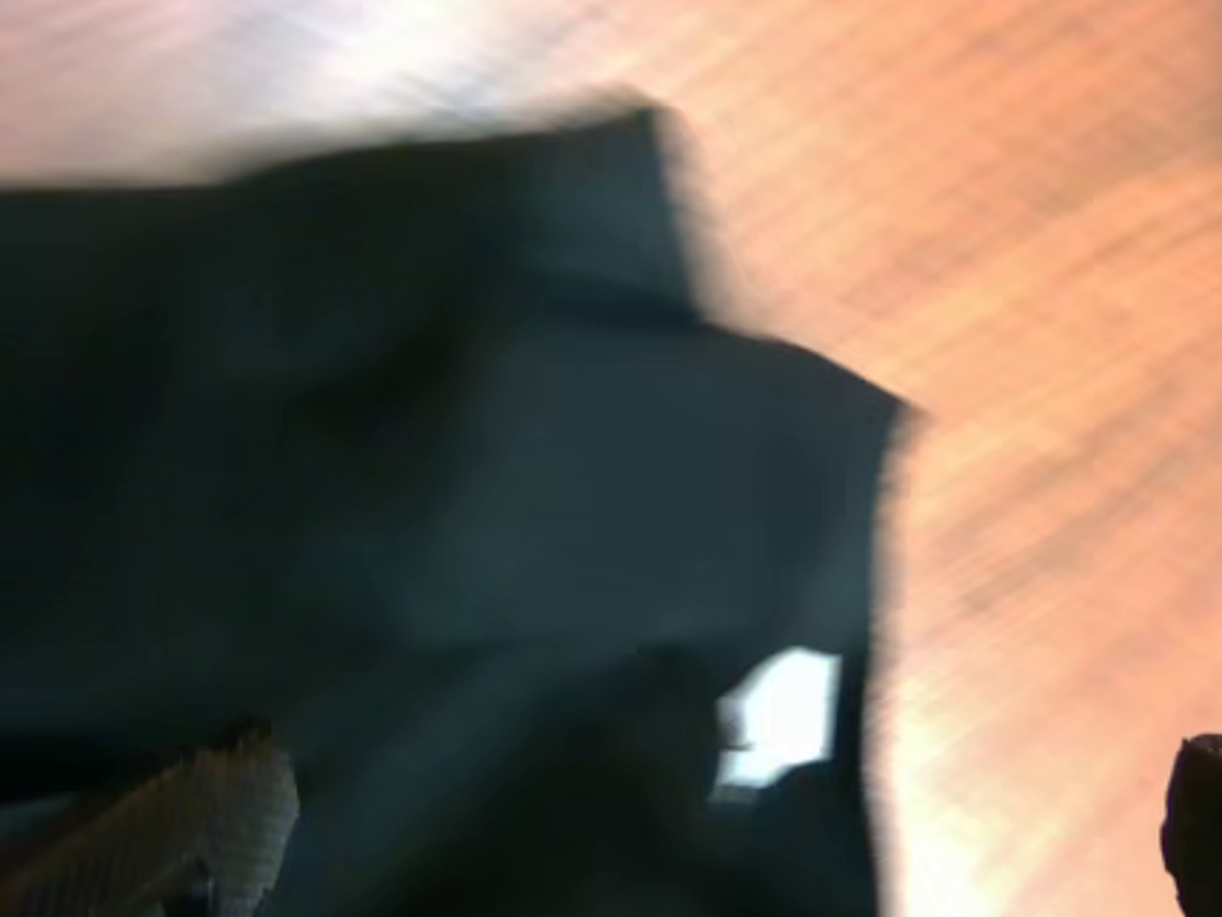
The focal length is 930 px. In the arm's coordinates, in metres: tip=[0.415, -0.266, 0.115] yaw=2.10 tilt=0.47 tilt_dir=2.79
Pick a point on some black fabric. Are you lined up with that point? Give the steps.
Black fabric: pixel (312, 452)
Going straight down, the gripper lands at: (525, 506)
Gap right in the image: about -0.043 m
Gap up in the image: about 0.014 m
Image right, in the arm's axes = (cos(yaw), sin(yaw)) = (cos(2.10), sin(2.10)) = (-0.505, 0.863)
Image up, in the arm's axes = (-sin(yaw), cos(yaw)) = (-0.863, -0.505)
Move = gap right * image right + gap up * image up = -0.043 * (-0.505, 0.863) + 0.014 * (-0.863, -0.505) = (0.010, -0.044) m
Goal = tip + move = (0.415, -0.266) + (0.010, -0.044) = (0.425, -0.310) m
Distance to move = sqrt(0.010^2 + (-0.044)^2) = 0.045 m
Lined up (within 0.02 m)? 0.045 >= 0.02, so no
